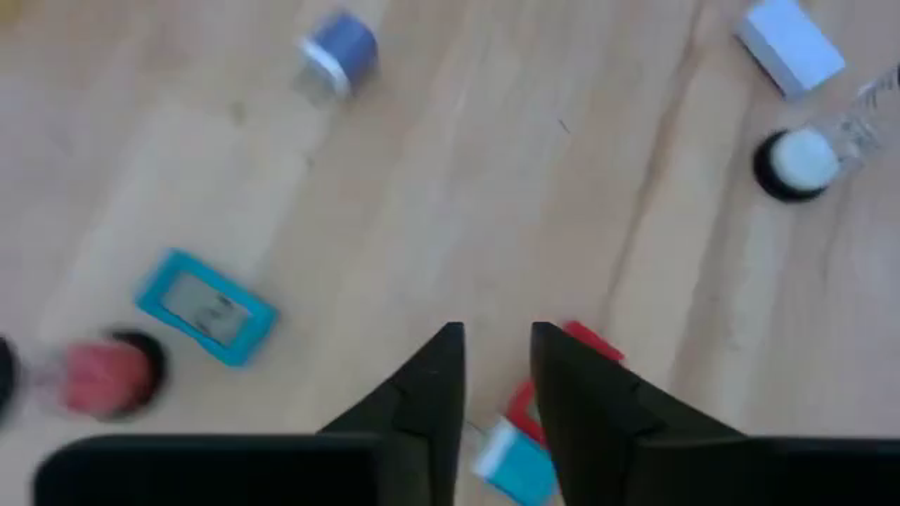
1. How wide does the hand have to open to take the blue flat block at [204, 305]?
3 centimeters.
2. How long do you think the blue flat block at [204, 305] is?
6 centimeters.
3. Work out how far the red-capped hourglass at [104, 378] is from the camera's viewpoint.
21 centimeters.
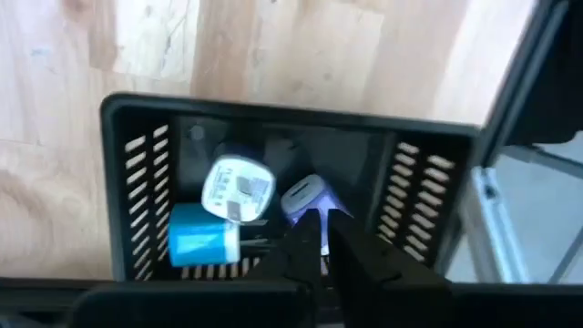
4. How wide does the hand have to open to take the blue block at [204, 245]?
3 centimeters.
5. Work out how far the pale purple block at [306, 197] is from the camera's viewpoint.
17 centimeters.
